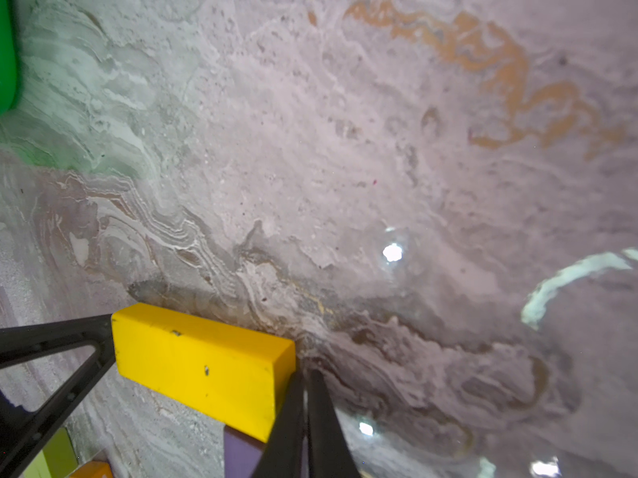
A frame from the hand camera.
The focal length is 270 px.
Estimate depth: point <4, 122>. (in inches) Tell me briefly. Somewhere near 6.7 inches.
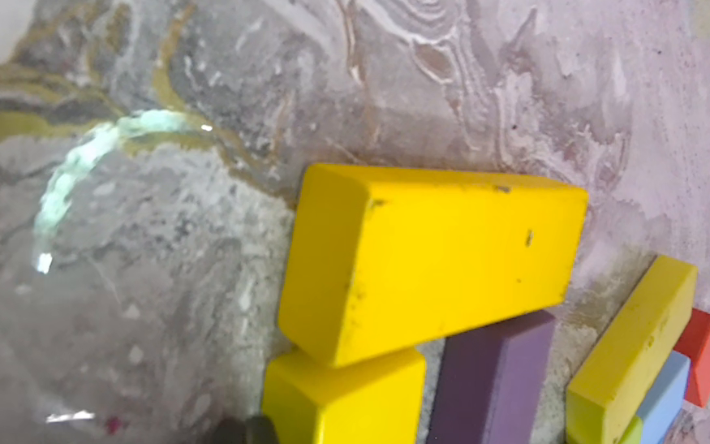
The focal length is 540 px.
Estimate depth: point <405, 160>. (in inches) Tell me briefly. Somewhere near 4.7 inches.
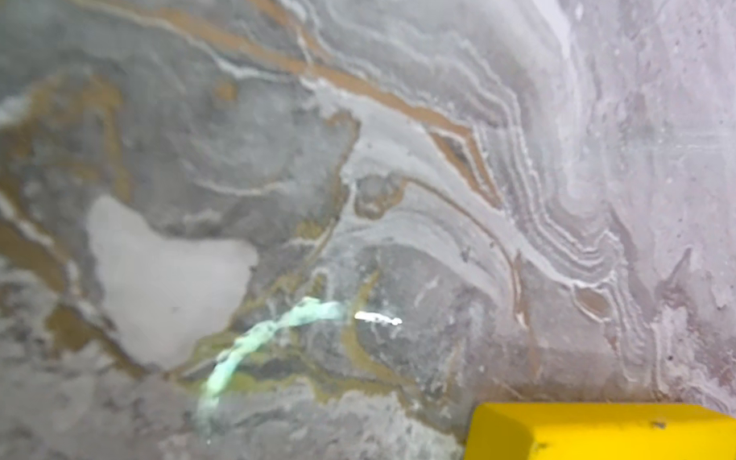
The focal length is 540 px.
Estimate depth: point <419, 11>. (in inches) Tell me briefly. Somewhere near 3.5 inches.
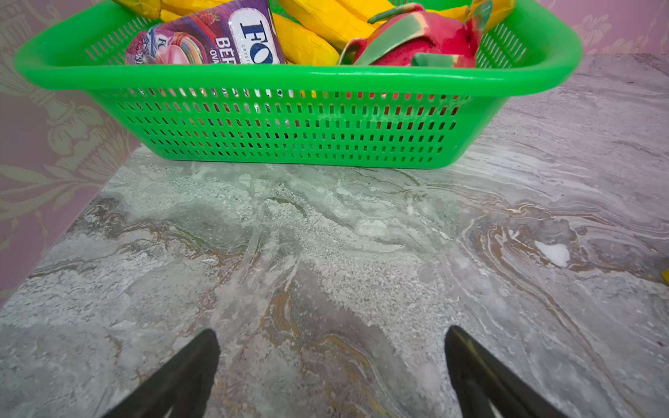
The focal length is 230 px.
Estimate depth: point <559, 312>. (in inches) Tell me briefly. Somewhere near 5.7 inches.
